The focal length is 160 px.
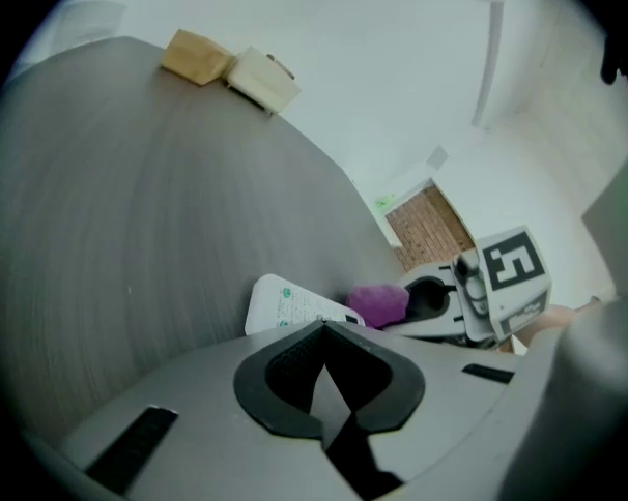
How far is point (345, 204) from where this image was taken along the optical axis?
476mm

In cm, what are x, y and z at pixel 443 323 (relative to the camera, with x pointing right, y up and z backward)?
(13.7, -7.9, -12.9)

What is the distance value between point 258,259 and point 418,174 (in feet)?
5.921

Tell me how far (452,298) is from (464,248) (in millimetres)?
1806

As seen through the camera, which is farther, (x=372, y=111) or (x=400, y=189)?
(x=400, y=189)

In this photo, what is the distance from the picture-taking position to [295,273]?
0.155m

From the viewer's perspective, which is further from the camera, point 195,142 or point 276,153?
point 276,153

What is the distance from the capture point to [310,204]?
0.880 ft

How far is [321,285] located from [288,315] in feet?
0.238

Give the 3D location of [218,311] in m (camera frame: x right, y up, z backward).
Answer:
(-0.059, -0.037, -0.085)

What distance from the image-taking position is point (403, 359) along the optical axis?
2.18 inches

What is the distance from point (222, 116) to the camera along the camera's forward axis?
0.193 m

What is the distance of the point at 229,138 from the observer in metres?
0.181

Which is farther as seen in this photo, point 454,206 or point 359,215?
point 454,206

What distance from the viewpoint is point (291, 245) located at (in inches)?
6.79

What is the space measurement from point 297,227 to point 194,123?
197mm

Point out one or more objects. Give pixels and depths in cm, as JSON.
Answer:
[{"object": "remote", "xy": [284, 305], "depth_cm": 11.2}, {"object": "cloth", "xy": [379, 303], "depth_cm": 15.9}]

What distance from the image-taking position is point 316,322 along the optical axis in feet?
0.345
